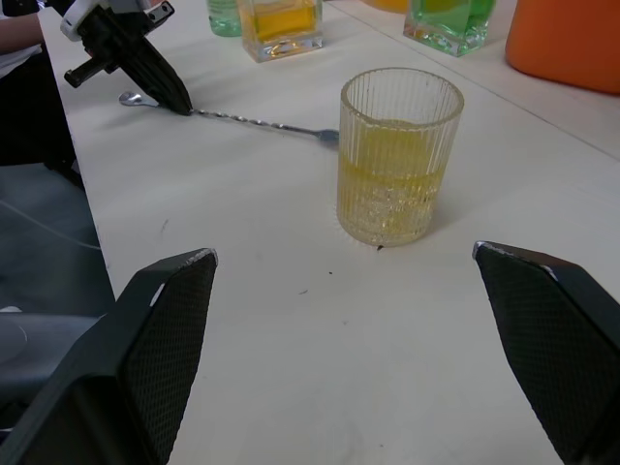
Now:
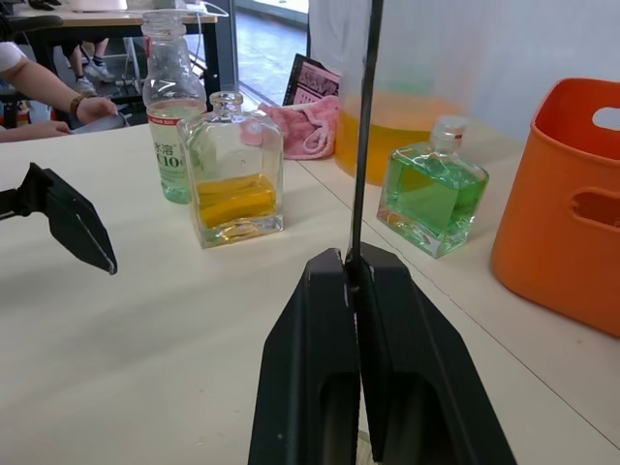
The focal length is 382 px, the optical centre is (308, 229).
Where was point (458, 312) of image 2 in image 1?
[478, 87]
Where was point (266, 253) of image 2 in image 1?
[312, 63]
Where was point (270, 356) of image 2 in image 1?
on the gripper
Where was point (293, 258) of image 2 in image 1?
[335, 64]
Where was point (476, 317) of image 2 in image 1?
[493, 89]
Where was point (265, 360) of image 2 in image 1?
on the gripper
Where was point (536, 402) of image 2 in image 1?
[540, 131]
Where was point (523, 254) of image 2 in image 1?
[535, 32]
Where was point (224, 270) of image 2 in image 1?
[280, 74]
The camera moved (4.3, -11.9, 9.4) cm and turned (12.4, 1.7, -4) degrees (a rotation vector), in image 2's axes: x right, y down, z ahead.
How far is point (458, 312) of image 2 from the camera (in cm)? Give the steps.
Same point in image 1: (478, 87)
Lens distortion: small
With the camera's turn undone = (478, 87) rotated by (-12.4, -1.7, 4) degrees = (463, 187)
Parallax in y = 187 - 312 = -125 px
Pixels from centre = 187 - 229 = -42 px
Depth = (focal length * move down - pixels from centre * move ahead) / parallax = (382 * (-11.9) - (-42) * 9.4) / (-125) = (-4545.8 - (-394.8)) / (-125) = -4151 / (-125) = 33.2 cm
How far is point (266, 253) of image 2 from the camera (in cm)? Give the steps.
Same point in image 1: (312, 63)
Lens distortion: small
With the camera's turn undone = (312, 63) rotated by (-12.4, -1.7, 4) degrees = (309, 154)
Parallax in y = 154 - 253 = -99 px
Pixels from centre = 154 - 229 = -75 px
Depth = (focal length * move down - pixels from centre * move ahead) / parallax = (382 * (-11.9) - (-75) * 9.4) / (-99) = (-4545.8 - (-705)) / (-99) = -3840.8 / (-99) = 38.8 cm
